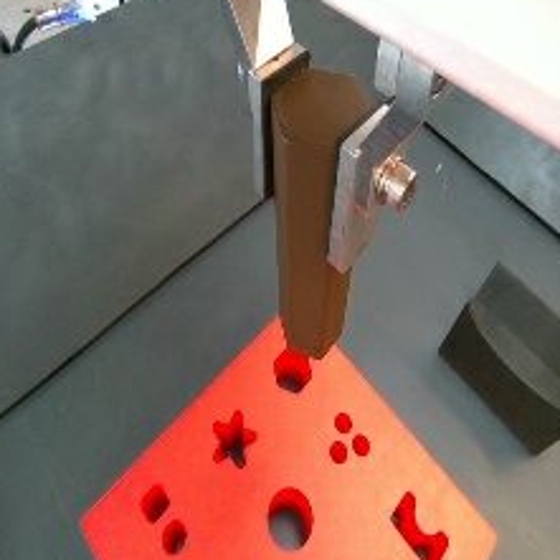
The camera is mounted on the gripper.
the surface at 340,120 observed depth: 125 mm
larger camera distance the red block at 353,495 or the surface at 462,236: the surface at 462,236
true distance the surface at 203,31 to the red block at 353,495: 388 mm
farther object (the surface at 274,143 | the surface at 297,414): the surface at 297,414
